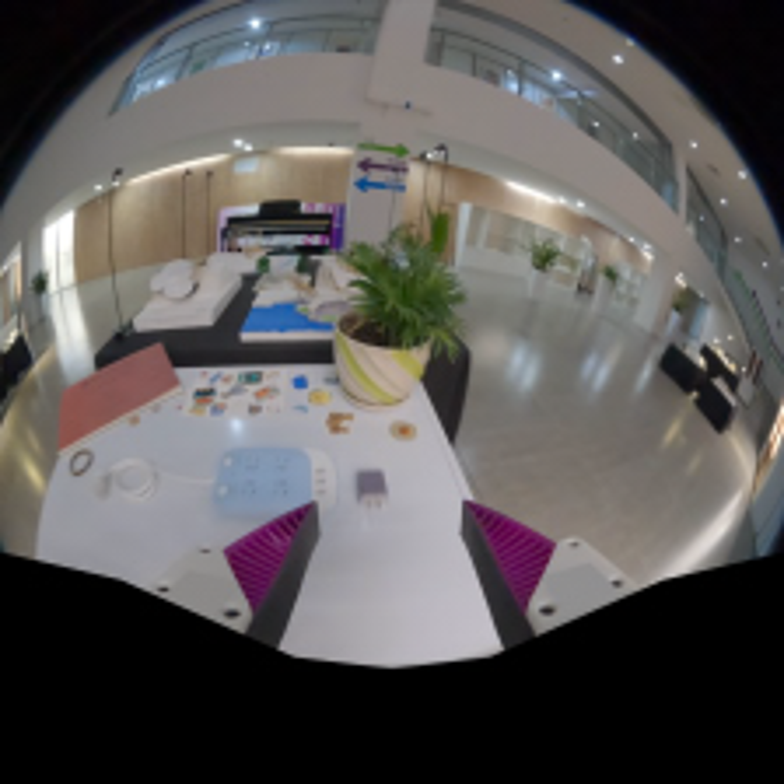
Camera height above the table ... 37.1 centimeters
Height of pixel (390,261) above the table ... 27.6 centimeters
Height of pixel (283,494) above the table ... 3.2 centimeters
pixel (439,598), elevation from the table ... 0.0 centimeters
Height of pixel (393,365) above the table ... 12.4 centimeters
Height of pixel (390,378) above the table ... 9.8 centimeters
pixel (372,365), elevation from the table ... 12.0 centimeters
